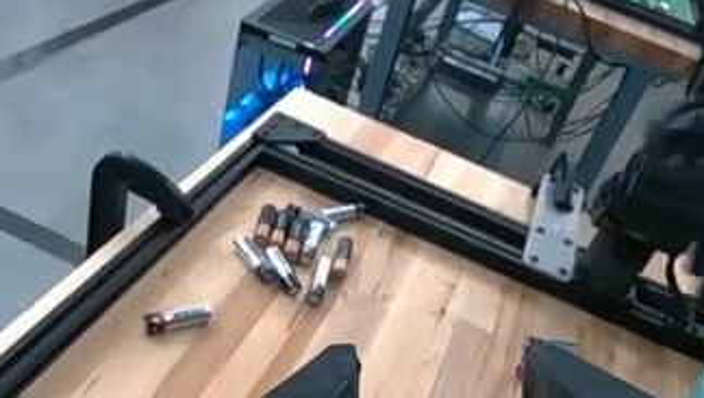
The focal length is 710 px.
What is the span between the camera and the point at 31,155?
80.08 inches

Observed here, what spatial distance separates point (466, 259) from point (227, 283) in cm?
24.1

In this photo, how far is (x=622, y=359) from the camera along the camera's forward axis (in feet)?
2.045

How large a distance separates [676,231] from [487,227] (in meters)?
0.188

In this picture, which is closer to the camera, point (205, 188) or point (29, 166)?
point (205, 188)

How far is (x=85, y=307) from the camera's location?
0.509 metres

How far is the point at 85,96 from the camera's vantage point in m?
2.355

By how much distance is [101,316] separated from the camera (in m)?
0.516

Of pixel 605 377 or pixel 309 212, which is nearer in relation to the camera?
pixel 605 377

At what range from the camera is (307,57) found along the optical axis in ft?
5.891

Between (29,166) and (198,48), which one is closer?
(29,166)

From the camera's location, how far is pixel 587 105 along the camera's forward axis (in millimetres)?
2855

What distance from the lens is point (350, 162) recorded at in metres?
0.743

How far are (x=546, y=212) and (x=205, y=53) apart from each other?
2.268 meters

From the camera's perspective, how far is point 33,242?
1.765 metres

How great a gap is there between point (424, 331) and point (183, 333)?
0.200m

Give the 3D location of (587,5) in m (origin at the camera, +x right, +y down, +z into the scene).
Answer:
(0.519, -0.422, 1.555)

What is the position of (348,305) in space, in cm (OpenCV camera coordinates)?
(-0.2, 9.1, 59.5)

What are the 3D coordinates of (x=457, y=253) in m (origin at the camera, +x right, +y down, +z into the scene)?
(0.105, 0.054, 0.690)

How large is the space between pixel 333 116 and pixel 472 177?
0.177 meters

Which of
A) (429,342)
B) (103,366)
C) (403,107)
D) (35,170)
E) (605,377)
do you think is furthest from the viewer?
(403,107)

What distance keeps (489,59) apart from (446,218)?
222.8cm

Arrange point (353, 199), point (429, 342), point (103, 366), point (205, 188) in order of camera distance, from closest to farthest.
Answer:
point (103, 366)
point (429, 342)
point (205, 188)
point (353, 199)
